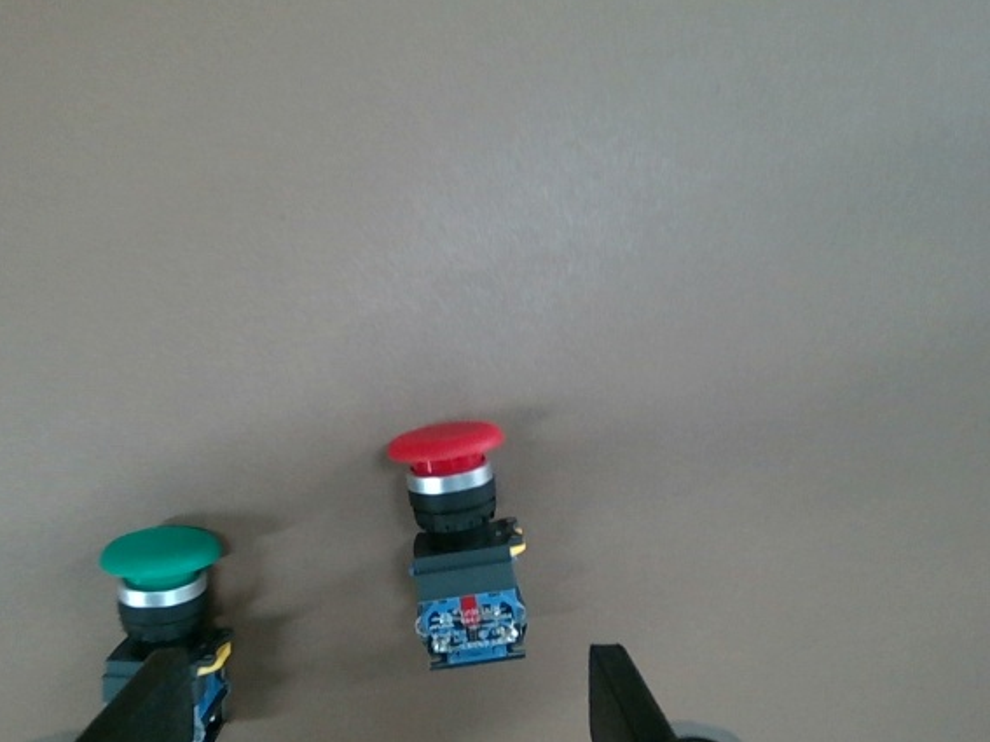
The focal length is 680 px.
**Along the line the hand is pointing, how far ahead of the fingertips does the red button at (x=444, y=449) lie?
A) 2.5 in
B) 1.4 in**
A)

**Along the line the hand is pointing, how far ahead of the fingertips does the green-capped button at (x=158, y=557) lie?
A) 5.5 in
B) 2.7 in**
B)

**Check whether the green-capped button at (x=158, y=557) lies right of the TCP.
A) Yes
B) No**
B)

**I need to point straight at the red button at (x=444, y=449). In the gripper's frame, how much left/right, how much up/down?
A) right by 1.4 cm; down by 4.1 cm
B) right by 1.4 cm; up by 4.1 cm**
B)

